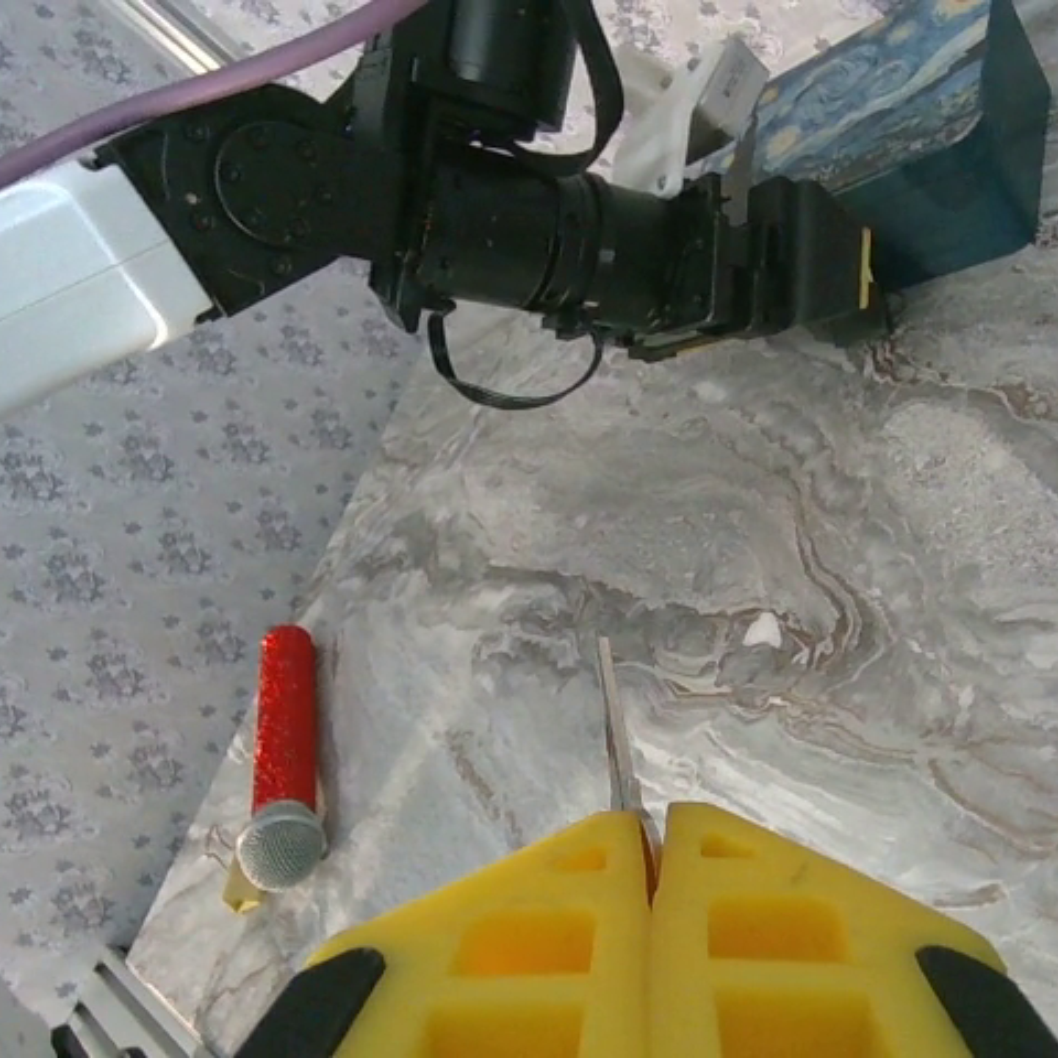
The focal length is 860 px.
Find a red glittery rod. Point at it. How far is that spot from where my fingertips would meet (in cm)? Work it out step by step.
Where the fingertips would meet: pixel (649, 855), depth ≈ 9.3 cm
Red glittery rod: pixel (287, 732), depth ≈ 60.4 cm
Forward = object depth − fingertip depth = 60.4 − 9.3 = 51.1 cm
Right of the fingertips ≈ -24.9 cm
Down from the fingertips ≈ 10.8 cm
Total distance = √(forward² + right² + down²) = √(51.1² + (-24.9)² + 10.8²) = 57.9 cm
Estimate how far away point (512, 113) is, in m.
0.29
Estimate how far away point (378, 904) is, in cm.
49.3
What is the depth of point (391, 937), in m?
0.07
